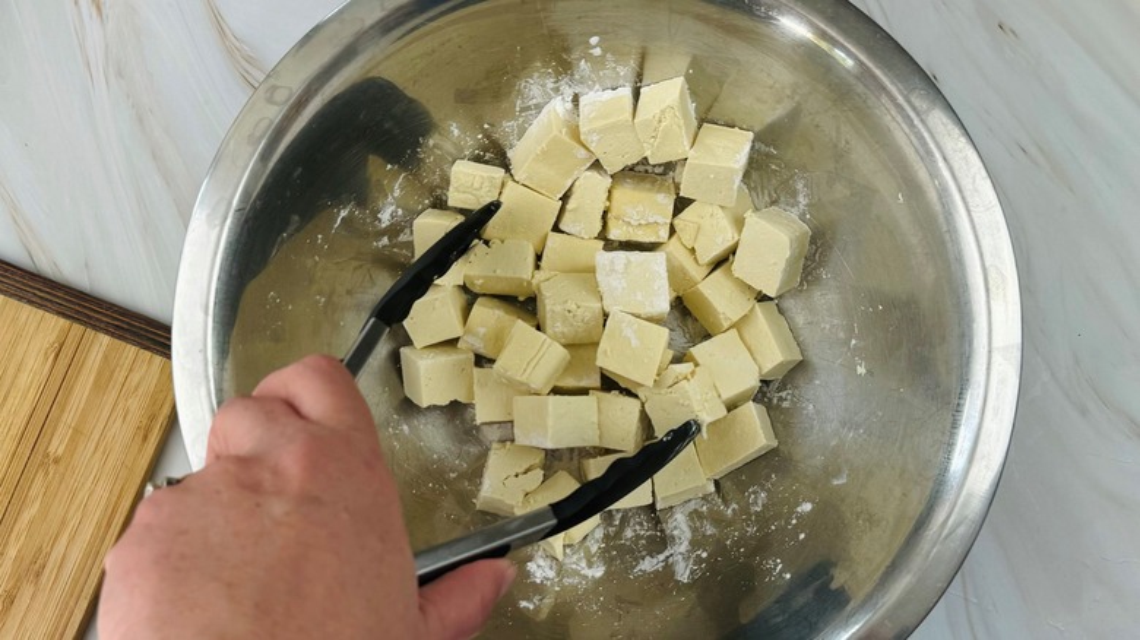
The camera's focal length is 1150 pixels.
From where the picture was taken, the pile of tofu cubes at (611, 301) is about 45.7 cm away.
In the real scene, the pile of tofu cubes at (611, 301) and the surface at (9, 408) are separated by 25.6 cm, point to point.
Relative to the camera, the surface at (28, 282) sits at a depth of 49.2 cm.
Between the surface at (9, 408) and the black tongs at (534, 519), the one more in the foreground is the black tongs at (534, 519).
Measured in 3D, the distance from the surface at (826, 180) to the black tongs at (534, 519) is 17.7 cm.
